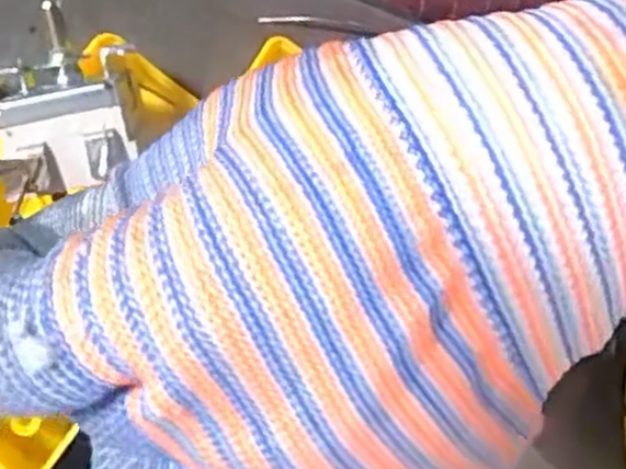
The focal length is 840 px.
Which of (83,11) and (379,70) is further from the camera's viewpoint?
(83,11)

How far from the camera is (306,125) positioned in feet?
0.41

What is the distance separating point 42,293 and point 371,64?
0.06m

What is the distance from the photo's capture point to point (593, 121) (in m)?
0.13

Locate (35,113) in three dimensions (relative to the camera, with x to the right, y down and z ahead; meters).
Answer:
(-0.059, -0.026, 0.173)

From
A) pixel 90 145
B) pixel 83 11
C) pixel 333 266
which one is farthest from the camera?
pixel 83 11

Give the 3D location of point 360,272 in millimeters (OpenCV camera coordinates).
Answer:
(6, 5, 118)

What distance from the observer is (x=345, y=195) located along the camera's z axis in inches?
4.64

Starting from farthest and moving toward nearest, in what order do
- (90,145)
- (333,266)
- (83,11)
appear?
1. (83,11)
2. (90,145)
3. (333,266)

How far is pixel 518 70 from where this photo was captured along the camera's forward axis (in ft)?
0.42

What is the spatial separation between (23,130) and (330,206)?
8.7 cm

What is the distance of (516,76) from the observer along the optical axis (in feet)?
0.42

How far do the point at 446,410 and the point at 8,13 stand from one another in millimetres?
176

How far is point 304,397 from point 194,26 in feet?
0.49

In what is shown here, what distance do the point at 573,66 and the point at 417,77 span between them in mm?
23

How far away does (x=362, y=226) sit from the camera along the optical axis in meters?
0.12

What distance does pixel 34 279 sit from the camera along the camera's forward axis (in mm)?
125

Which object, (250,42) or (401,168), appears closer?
(401,168)

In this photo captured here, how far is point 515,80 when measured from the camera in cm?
12.7

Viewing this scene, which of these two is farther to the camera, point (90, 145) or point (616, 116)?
point (90, 145)

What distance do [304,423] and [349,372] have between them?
0.01 m

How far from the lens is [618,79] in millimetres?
127

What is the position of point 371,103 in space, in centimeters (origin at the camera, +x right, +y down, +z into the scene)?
(0.9, -2.0, 12.6)
